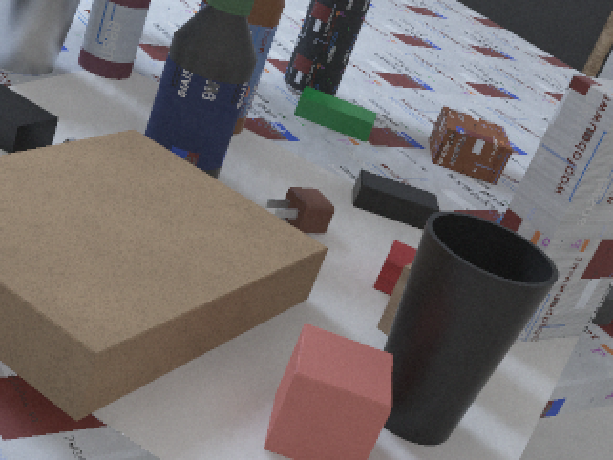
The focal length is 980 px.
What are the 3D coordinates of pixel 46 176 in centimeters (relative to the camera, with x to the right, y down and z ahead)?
(-14.3, -2.9, 53.4)

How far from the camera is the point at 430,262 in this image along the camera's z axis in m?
0.466

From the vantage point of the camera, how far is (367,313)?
0.605m

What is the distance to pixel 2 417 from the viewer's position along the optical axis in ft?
1.354

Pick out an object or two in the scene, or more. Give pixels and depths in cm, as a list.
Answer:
- cube (331, 403): 44.0 cm
- block (394, 199): 74.0 cm

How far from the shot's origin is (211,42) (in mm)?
632

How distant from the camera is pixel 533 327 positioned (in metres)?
0.640

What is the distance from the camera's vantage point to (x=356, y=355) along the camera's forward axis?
0.466 metres

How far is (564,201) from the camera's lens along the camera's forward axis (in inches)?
23.09

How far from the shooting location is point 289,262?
1.785 ft

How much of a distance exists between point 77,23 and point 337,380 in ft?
1.888

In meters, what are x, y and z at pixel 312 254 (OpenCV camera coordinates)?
(0.003, 0.014, 0.563)
